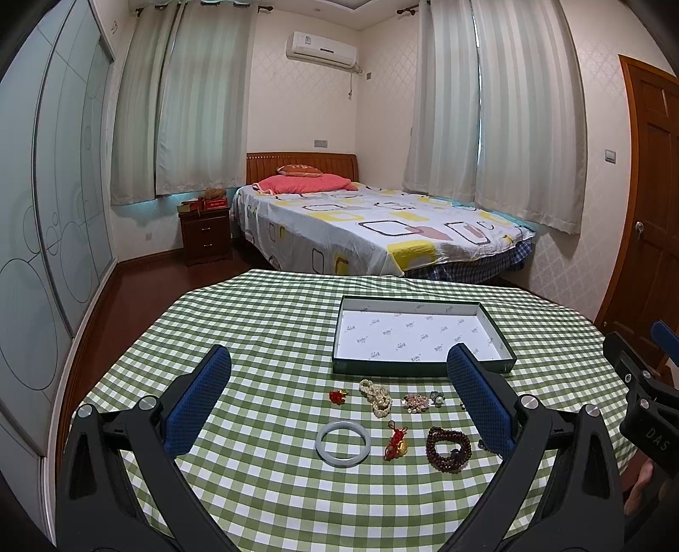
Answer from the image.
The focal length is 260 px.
The camera's distance to the green checked tablecloth seen at x=263, y=331 comes out to 49 cm.
The z-distance from the camera to the spot at pixel x=382, y=161 is 266 cm.
Measured from the camera, the shallow box seen at x=424, y=368 is 38 cm away.
The red-and-gold tassel charm seen at x=395, y=442 is at a depth of 27 cm.
Taking depth into account, the shallow box seen at x=424, y=368 and the spot at pixel x=359, y=163 are 299 cm apart.
The distance separating the green checked tablecloth seen at x=263, y=331 and the red-and-gold tassel charm seen at x=395, y=442 is roughly 33 cm.
